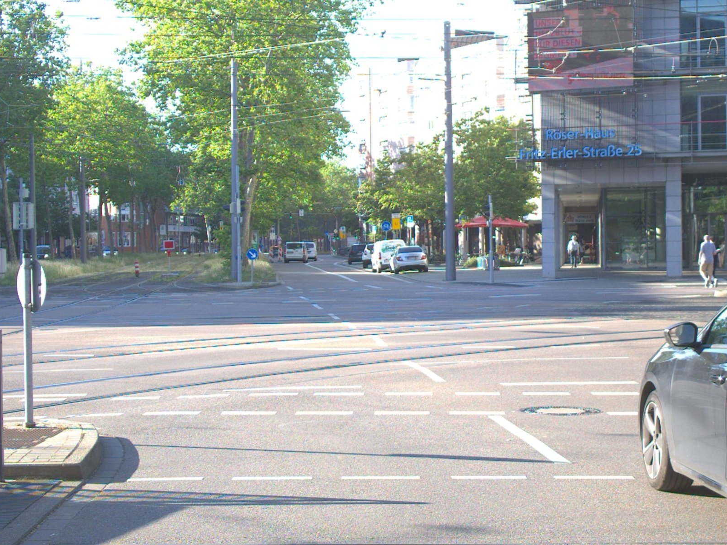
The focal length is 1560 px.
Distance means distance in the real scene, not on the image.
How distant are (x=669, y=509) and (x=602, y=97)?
55.9m

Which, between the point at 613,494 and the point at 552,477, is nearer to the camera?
the point at 613,494

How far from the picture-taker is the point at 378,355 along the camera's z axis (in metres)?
21.6

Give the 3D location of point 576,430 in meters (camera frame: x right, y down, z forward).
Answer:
(1.79, 1.32, 13.06)

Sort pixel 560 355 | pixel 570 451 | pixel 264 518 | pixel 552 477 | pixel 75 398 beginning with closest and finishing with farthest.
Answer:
pixel 264 518, pixel 552 477, pixel 570 451, pixel 75 398, pixel 560 355

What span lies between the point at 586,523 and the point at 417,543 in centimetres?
109

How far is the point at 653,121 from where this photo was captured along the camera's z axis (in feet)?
207

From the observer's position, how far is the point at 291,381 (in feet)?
59.2

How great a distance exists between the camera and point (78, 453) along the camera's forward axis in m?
10.7

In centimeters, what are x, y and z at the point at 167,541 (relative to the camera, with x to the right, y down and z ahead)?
(-103, 141, 823)

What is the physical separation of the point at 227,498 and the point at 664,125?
181 ft

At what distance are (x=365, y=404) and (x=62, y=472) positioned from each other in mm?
5358

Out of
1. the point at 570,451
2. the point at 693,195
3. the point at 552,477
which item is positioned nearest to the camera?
the point at 552,477

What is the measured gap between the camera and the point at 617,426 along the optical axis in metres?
13.3

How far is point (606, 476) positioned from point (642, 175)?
5384 centimetres

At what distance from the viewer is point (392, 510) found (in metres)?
9.07

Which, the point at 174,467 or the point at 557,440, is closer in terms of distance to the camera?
the point at 174,467

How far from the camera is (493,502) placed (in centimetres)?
934

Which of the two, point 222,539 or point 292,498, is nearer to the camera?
point 222,539

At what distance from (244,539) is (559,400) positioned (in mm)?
7691

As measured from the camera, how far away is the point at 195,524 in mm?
8719

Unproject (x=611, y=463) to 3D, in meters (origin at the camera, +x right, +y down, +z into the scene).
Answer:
(1.79, 1.37, 11.20)

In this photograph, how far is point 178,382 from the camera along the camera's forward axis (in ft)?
59.6
